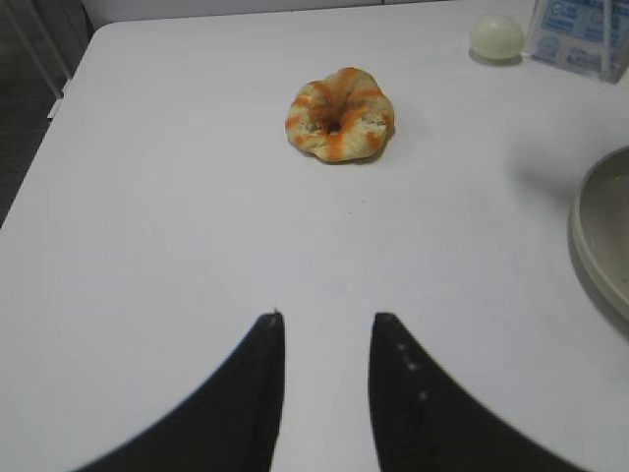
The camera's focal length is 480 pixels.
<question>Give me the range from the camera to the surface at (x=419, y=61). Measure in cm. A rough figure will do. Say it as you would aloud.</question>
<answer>fifty-four centimetres</answer>
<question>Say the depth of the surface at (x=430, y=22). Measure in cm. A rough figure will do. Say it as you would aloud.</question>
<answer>sixty centimetres</answer>
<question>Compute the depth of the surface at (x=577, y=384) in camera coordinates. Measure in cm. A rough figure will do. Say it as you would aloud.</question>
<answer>thirty-two centimetres</answer>
